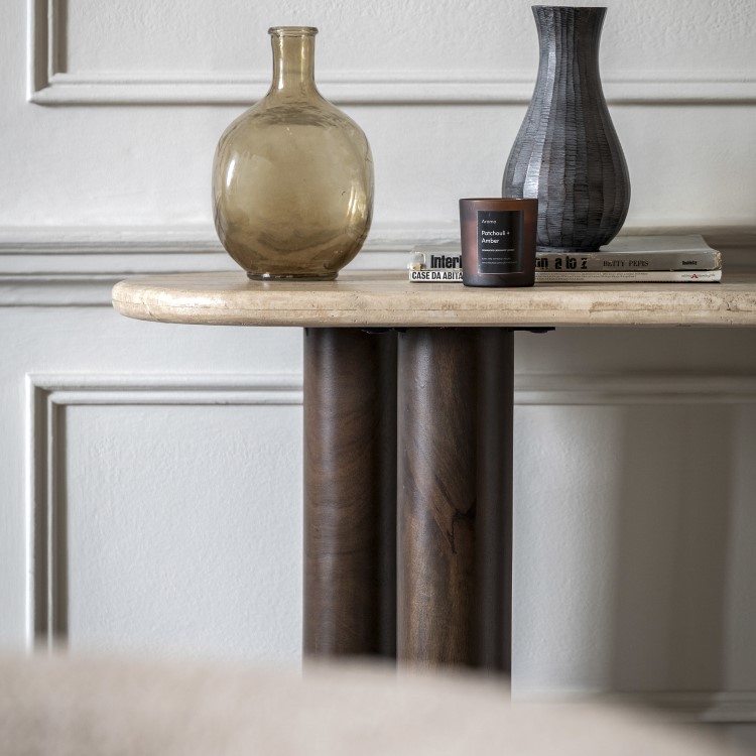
the dark grey carved vase at (569, 138) measured length: 0.28 meters
width (the dark grey carved vase at (569, 138)): 0.12 meters
est. length of the stack of book at (593, 265): 0.34 meters
measured distance the dark wood table leg at (455, 497) to the amber glass bottle vase at (293, 175): 0.40 meters
the scented candle jar at (498, 242) depth estimate: 1.59 meters
